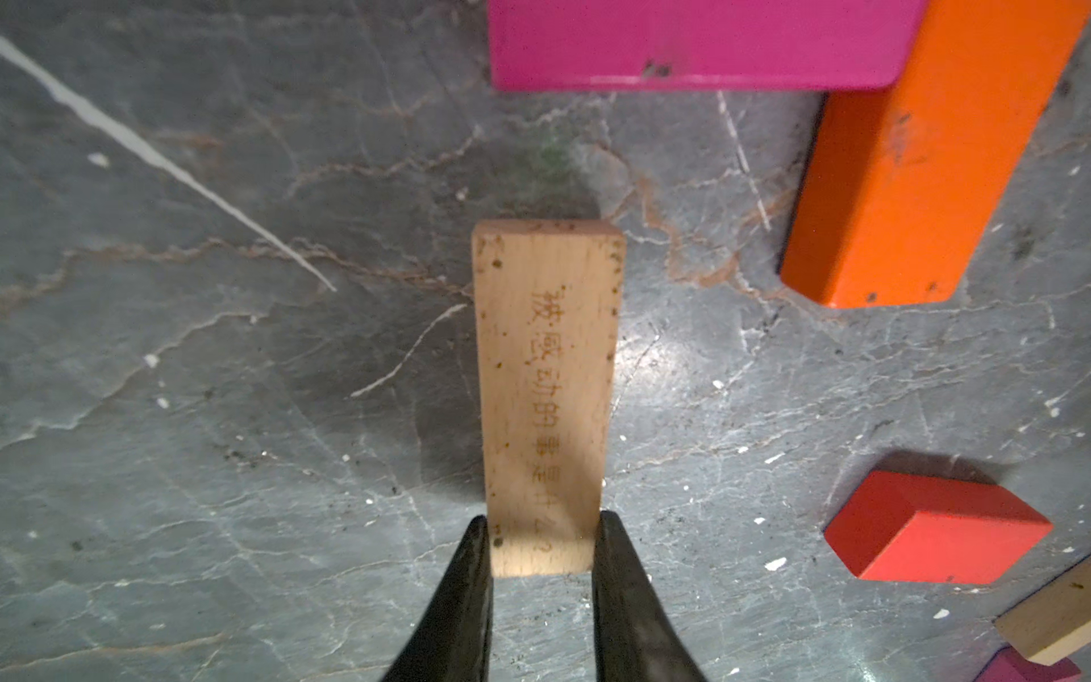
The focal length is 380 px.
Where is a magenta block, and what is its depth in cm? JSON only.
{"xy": [702, 44], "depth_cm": 5.0}
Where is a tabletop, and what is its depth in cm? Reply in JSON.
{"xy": [236, 414], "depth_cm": 8.2}
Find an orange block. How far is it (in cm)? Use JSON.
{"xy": [921, 159], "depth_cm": 6.2}
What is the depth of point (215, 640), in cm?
11.3
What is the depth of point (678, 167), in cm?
7.1
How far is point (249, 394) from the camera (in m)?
0.080
